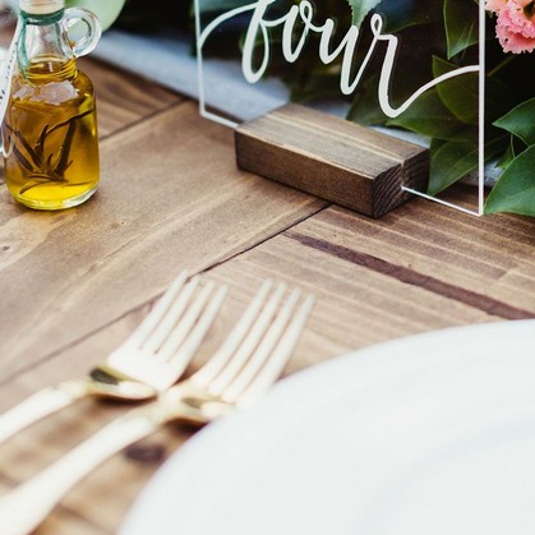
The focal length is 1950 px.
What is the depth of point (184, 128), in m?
0.934
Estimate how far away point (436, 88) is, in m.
0.845
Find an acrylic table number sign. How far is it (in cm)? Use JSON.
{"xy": [339, 60], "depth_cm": 87.8}
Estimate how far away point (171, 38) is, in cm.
102.0
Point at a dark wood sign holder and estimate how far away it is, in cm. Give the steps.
Pixel: (331, 158)
Edge pixels: (234, 133), (425, 181)
Span in the image = sqrt((425 - 234)^2 + (181 - 133)^2) = 197 px
True span: about 8.8 cm
Depth = focal length * true span / span in the image = 1950 * 8.8 / 197 = 87.1 cm
